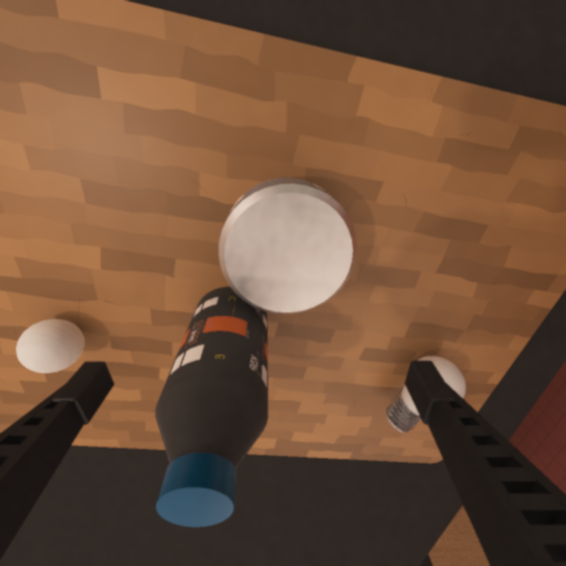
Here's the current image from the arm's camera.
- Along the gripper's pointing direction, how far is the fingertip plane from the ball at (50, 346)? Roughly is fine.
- 0.07 meters more.
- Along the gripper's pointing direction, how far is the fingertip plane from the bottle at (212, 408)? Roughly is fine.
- 0.01 meters more.
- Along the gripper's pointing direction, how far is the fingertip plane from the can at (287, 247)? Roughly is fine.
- 0.08 meters more.
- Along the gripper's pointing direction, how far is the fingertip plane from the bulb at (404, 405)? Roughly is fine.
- 0.09 meters more.
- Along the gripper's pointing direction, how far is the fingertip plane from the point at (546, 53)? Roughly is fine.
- 0.13 meters more.
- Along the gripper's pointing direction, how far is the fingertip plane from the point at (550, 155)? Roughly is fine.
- 0.13 meters more.
